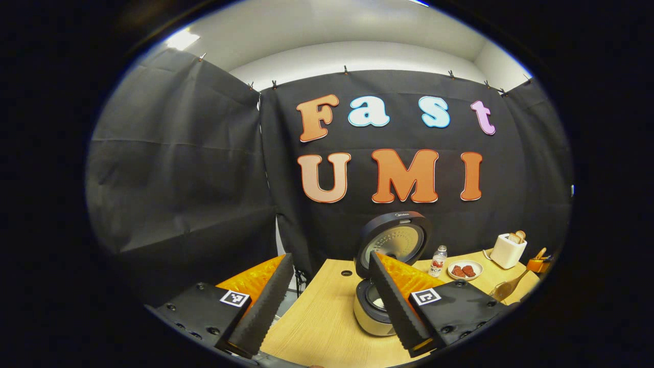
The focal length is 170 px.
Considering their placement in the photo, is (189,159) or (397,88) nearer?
(189,159)

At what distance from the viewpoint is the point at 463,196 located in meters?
0.680

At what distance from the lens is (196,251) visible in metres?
0.456

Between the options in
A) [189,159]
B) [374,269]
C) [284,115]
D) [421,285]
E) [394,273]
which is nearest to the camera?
[421,285]

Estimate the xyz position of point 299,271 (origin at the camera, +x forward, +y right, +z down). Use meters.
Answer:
(1.129, -0.225, 0.769)

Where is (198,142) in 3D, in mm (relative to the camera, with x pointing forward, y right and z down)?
(544, -582, -225)

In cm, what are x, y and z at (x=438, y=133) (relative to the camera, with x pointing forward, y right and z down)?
(70.7, 61.5, -33.3)

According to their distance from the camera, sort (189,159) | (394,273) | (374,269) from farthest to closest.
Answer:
1. (189,159)
2. (374,269)
3. (394,273)

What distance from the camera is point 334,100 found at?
87.6 centimetres

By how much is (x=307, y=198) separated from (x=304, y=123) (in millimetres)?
522

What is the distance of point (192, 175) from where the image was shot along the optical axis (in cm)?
51.3

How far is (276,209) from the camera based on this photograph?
3.417ft

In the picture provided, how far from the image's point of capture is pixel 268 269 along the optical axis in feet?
0.356

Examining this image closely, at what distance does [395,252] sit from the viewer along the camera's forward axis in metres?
0.417

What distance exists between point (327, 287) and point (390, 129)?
0.939m

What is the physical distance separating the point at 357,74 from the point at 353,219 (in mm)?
1061

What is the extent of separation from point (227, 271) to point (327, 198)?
0.713 metres

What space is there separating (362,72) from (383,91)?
0.234 m

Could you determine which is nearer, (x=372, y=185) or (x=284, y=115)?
(x=372, y=185)

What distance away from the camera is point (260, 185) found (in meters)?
0.966

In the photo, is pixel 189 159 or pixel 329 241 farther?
pixel 329 241

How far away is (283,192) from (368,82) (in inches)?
38.45

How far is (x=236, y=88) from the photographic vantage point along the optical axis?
75.6 centimetres
